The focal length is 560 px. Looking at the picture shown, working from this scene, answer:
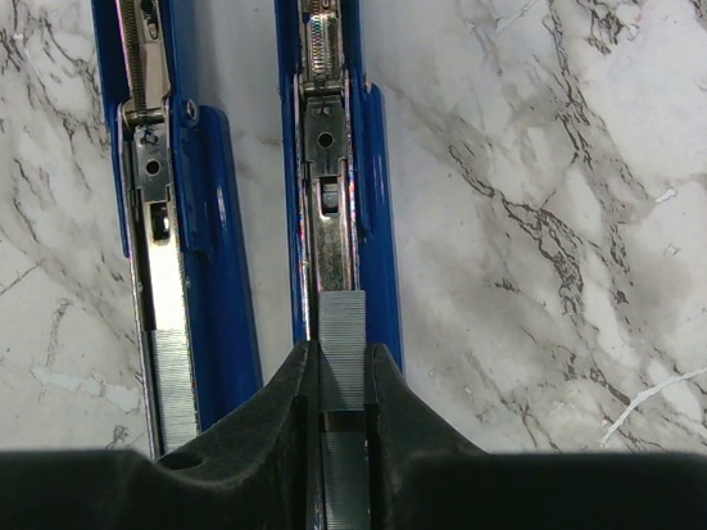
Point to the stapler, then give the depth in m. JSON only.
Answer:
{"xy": [205, 190], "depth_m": 0.175}

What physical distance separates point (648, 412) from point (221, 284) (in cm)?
14.3

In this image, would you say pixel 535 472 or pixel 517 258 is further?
pixel 517 258

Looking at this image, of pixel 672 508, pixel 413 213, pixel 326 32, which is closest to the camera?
pixel 672 508

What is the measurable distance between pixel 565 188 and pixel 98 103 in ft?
0.52

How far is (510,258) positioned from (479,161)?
0.108ft

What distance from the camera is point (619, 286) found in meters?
0.17

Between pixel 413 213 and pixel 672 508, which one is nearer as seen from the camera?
pixel 672 508

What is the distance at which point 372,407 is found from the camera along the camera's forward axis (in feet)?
0.32

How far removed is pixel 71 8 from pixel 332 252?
0.13 m

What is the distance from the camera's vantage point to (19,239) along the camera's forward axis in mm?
196

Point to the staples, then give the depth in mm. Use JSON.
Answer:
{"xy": [340, 338], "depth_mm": 155}

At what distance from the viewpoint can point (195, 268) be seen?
16.8 cm

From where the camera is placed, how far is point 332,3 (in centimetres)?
15.9

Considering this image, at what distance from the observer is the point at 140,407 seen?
19.3 cm

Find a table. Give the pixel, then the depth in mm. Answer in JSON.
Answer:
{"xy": [539, 127], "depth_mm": 176}

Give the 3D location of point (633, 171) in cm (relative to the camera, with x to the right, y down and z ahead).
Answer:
(8.8, -2.9, 17.3)

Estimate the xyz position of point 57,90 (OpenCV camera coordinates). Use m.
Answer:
(-0.101, -0.059, 0.193)

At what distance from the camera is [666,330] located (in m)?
0.17

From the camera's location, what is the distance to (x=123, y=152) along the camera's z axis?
0.16 metres
